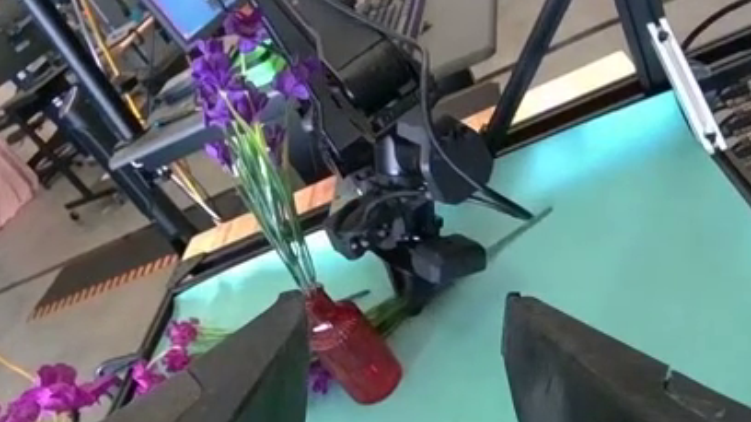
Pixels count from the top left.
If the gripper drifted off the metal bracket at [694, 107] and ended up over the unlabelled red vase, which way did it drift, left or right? left
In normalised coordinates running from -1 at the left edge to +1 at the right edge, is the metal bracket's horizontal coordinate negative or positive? positive
